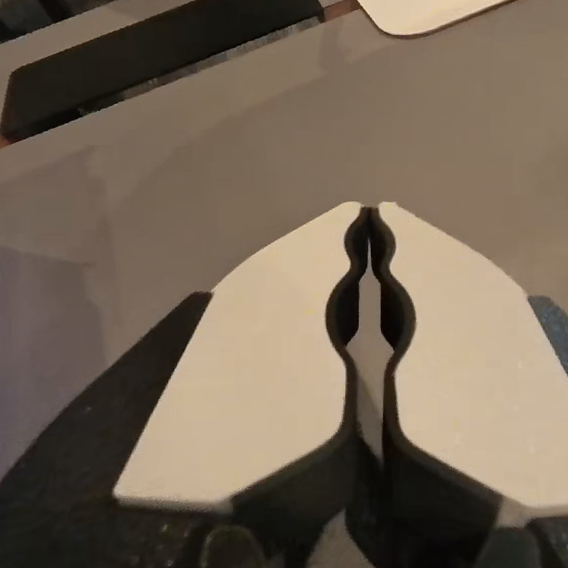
What's the z-distance of the point at (289, 465) from the camera? Round it. Answer in a sentence.
Answer:
I'd estimate 0.07 metres.
If you stretched a string from the point at (450, 39) straight to the point at (316, 365), how long would it be? Round it. Tell me briefly.
Answer:
approx 0.31 metres
I want the one farther from the camera, the point at (450, 39) or the point at (474, 392). Answer in a sentence.
Answer:
The point at (450, 39) is the farther one.
Give me the range from the camera to the point at (532, 93). Round it. Tell me briefly.
Answer:
Approximately 0.27 metres.
How much farther than the point at (316, 365) is the point at (428, 57) from the camera? Round it. Tell me briefly.
Answer:
0.24 metres farther.
How far is the point at (103, 478) from me, looking through this camera? Round it. Answer in a sentence.
Answer:
It's 0.07 metres away.
